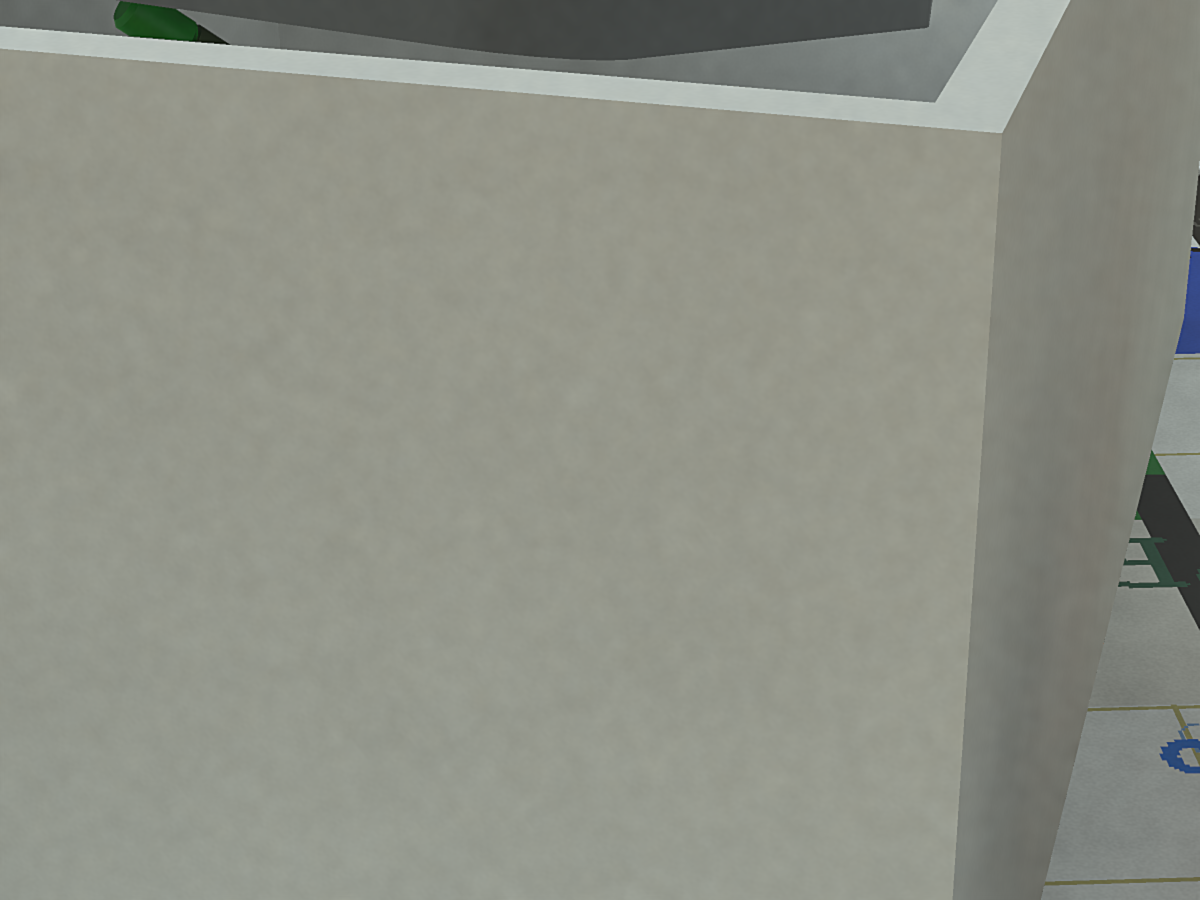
Prompt: 25 in: is pixel (x=651, y=610) farther than that from the camera?
[A] Yes
[B] No
Response: B

Prompt: If I'm looking through this camera, how far away is pixel (x=1131, y=97)?
[A] 8.7 in
[B] 15.5 in
Response: B

Prompt: Tell me which of pixel (x=397, y=483) and pixel (x=1099, y=162) sits nearer to the lens.
[A] pixel (x=397, y=483)
[B] pixel (x=1099, y=162)
Response: A

Prompt: What is the depth value of pixel (x=1127, y=60)?
[A] 2.5 in
[B] 8.2 in
[C] 4.5 in
[D] 14.9 in
Response: D

Prompt: What is the depth value of pixel (x=993, y=0)?
[A] 110.2 in
[B] 234.6 in
[C] 24.3 in
[D] 51.7 in
Response: C

Prompt: Tell me the distance from the viewpoint to pixel (x=826, y=316).
[A] 4.7 in
[B] 10.2 in
Response: B

